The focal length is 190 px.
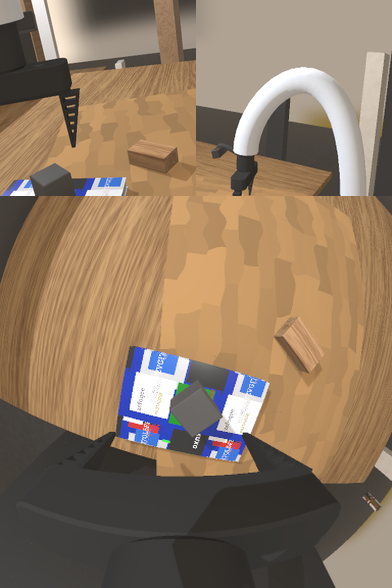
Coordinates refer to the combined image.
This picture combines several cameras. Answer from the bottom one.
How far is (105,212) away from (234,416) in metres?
0.343

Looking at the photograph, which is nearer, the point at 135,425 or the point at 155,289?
the point at 155,289

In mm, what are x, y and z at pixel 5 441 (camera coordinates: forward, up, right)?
(1013, -459, -1711)

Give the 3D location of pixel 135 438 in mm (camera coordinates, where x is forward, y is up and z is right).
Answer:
(230, -61, -79)

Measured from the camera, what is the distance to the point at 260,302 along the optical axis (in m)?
0.212

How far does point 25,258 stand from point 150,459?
0.729 meters

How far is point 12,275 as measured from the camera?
0.156 meters

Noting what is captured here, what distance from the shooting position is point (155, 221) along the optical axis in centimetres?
16.9

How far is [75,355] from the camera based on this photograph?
209mm

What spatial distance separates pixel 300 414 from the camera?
0.261 m

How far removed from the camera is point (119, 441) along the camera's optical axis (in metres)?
0.247

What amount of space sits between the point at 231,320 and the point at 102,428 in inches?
8.92

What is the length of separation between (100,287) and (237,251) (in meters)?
0.182

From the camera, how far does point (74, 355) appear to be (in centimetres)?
20.9

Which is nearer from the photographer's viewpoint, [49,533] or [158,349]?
[49,533]

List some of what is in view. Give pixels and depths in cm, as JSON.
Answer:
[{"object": "block", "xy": [194, 408], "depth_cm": 18.4}, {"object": "book", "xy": [169, 380], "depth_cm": 21.3}]

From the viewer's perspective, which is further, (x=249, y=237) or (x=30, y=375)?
(x=30, y=375)

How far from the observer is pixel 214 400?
0.225m
